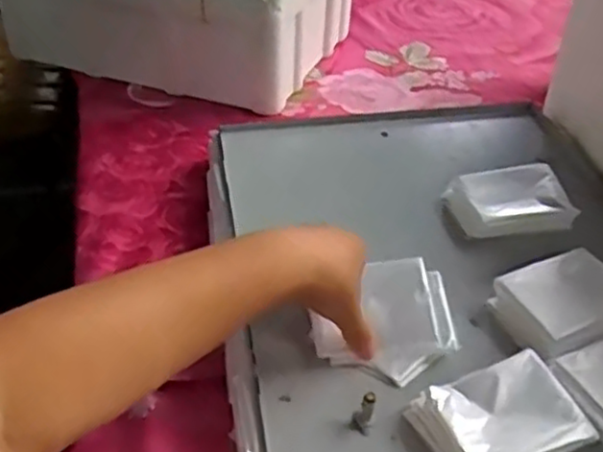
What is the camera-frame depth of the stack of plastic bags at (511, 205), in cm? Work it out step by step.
Opposite edges: (446, 208), (567, 195)
Real span across the view ≈ 10.2 cm
Span in the image = sqrt((567 - 446)^2 + (208 - 195)^2) = 122 px
Focal length ≈ 720 px
Distance from the camera = focal length * real span / span in the image = 720 * 10.2 / 122 = 60.2 cm
